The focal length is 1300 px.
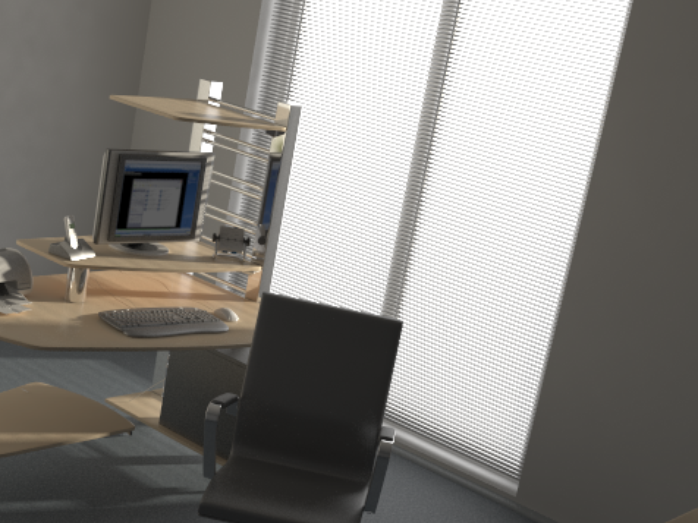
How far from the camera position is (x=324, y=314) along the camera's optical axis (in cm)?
435

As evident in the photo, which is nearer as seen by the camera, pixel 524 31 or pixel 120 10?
pixel 524 31

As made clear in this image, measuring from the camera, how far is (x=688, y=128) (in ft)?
16.6

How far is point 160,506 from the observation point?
16.6ft

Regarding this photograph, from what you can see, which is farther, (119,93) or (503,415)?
(119,93)

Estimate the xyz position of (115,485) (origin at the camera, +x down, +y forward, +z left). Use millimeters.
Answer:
(894, 5153, 932)

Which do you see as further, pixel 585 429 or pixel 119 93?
pixel 119 93

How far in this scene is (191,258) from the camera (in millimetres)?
5285

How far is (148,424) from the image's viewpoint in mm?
5497

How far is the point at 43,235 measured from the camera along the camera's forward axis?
687 cm

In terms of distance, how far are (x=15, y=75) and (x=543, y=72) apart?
2.61 m

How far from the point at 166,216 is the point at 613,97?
73.3 inches

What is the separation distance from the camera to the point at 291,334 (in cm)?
435

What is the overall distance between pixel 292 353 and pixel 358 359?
222 millimetres

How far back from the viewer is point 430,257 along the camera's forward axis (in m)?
5.98

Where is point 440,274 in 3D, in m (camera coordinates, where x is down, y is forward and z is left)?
(0.06, 5.95, -0.42)

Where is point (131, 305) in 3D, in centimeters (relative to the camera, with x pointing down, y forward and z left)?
(17, 504, 85)

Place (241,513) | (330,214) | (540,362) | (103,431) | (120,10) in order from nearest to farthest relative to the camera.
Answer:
(241,513) → (103,431) → (540,362) → (330,214) → (120,10)

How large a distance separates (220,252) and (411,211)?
1011 millimetres

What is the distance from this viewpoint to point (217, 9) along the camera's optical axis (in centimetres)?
667

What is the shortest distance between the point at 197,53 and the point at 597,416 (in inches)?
113

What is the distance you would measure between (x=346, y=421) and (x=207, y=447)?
51 cm

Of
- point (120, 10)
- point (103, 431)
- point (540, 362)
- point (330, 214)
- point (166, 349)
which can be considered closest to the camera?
point (166, 349)
